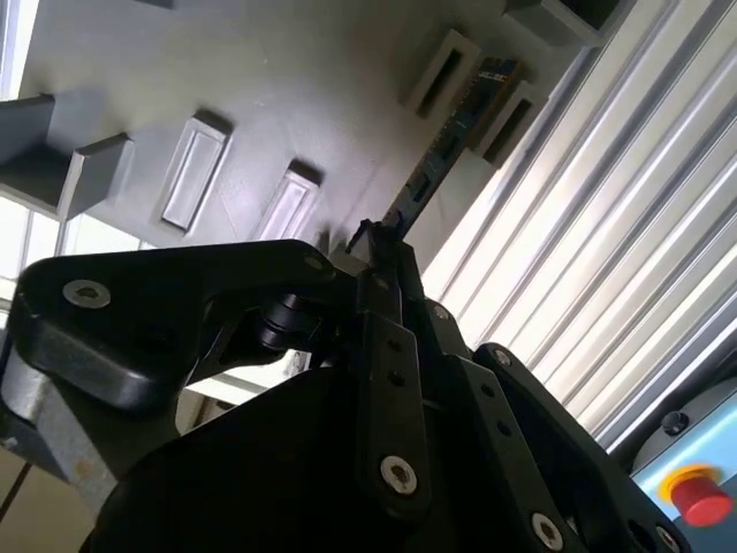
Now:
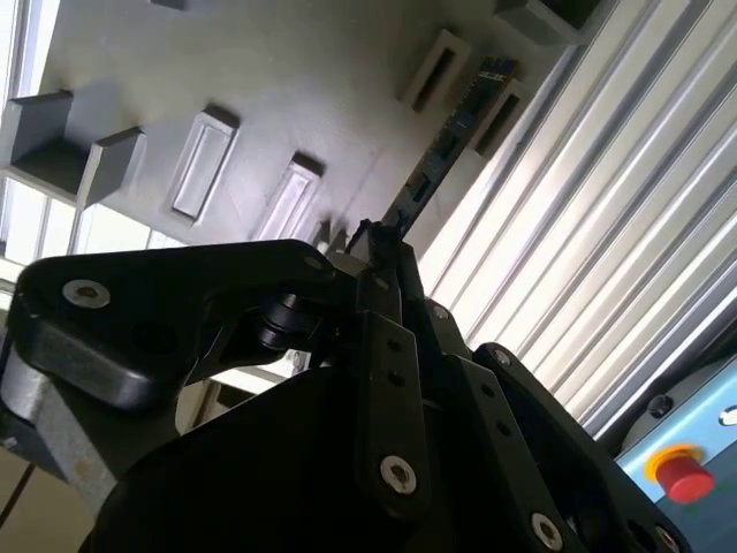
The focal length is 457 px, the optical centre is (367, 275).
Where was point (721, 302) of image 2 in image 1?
out of view
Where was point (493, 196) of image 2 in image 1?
[502, 203]
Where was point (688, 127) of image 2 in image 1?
[708, 132]
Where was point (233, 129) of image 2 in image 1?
[225, 136]
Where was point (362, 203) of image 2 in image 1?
[362, 210]
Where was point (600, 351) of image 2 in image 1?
[612, 366]
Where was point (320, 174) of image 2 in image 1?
[318, 183]
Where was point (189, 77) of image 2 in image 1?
[178, 81]
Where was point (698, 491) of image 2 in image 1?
[717, 514]
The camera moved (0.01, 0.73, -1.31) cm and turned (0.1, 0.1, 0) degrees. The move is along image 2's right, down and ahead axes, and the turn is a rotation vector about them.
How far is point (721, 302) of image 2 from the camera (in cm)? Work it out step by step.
In image 1: out of view, so can't triangulate
Depth by eye ~ 29.2 cm
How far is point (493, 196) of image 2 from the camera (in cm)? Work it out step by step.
In image 1: (502, 203)
Lens distortion: small
Without the rotation = (502, 203) rotated by (-0.1, -0.1, 0) degrees = (501, 204)
Disparity in x = 501 - 493 = 8 px, too small to triangulate
Depth by eye ~ 25.3 cm
